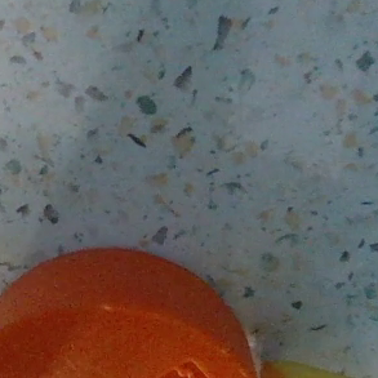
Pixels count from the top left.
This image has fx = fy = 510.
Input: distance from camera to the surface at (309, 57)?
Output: Approximately 0.080 metres.
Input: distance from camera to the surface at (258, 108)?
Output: Approximately 0.081 metres.
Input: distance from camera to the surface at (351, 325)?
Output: Approximately 0.094 metres.
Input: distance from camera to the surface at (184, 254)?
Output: Approximately 0.088 metres.
